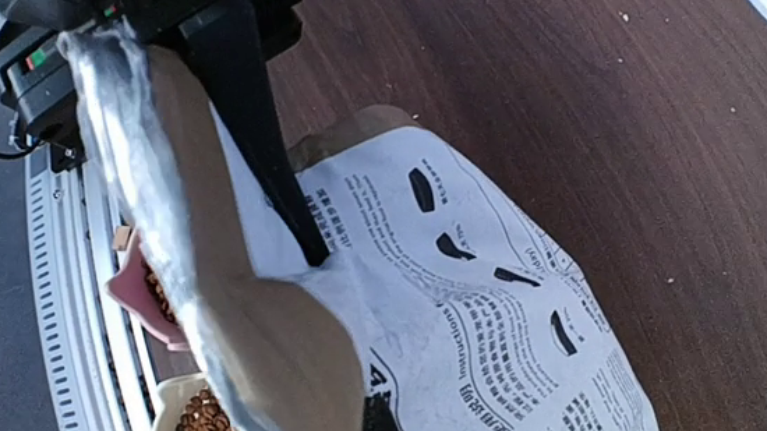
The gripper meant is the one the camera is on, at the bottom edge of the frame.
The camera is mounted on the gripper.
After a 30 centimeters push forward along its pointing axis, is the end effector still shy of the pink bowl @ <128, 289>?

no

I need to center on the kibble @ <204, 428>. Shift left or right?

Left for the kibble @ <204, 428>.

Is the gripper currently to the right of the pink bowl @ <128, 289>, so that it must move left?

yes

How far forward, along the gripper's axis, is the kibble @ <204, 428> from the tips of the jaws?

0.132 meters forward.

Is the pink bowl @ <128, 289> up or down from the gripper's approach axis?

You'd move down.

